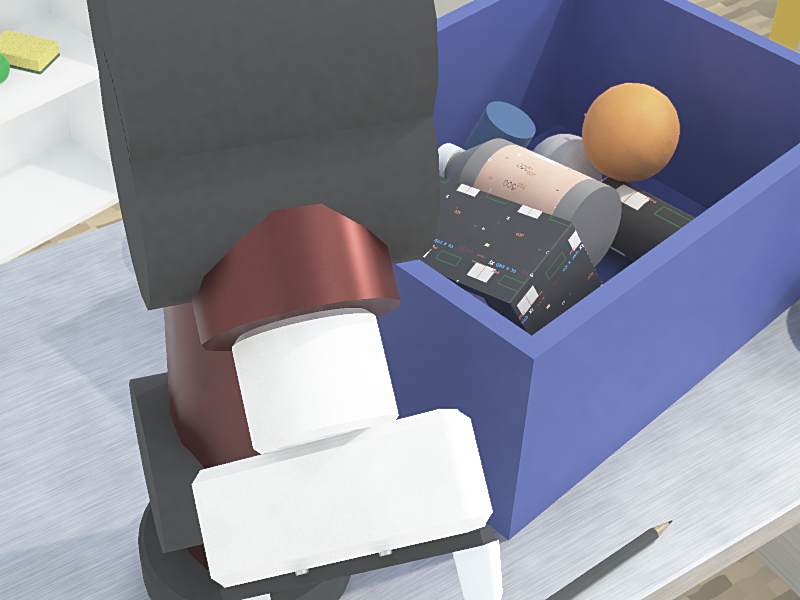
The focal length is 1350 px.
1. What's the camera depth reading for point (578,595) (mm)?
867 millimetres
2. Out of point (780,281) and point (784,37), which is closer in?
point (780,281)
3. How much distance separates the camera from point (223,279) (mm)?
499 millimetres
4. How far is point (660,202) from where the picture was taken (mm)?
1072 millimetres
